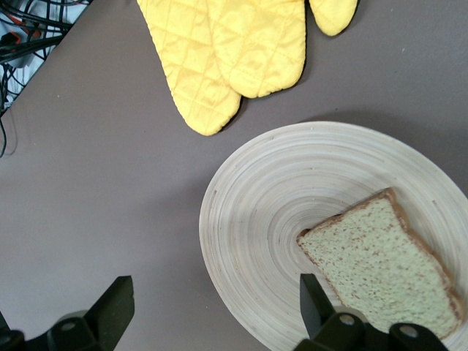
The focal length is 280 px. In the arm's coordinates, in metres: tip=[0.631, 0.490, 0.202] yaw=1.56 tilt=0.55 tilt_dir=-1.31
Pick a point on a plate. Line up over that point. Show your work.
Plate: at (297, 175)
Where the gripper would land: (308, 192)
Offset right in the image ≈ -0.011 m
Offset up in the image ≈ 0.020 m
Image right, in the arm's axes = (cos(yaw), sin(yaw)) = (cos(1.56), sin(1.56)) = (0.011, 1.000)
Image up, in the arm's axes = (-sin(yaw), cos(yaw)) = (-1.000, 0.011)
Move = offset right × image right + offset up × image up = -0.011 × (0.011, 1.000) + 0.020 × (-1.000, 0.011) = (-0.020, -0.011) m
Goal = tip + move = (0.631, 0.490) + (-0.020, -0.011) = (0.611, 0.479) m
Length of the move = √((-0.020)² + (-0.011)²) = 0.023 m
Lined up to begin with (within 0.02 m)? 0.023 ≥ 0.02, so no
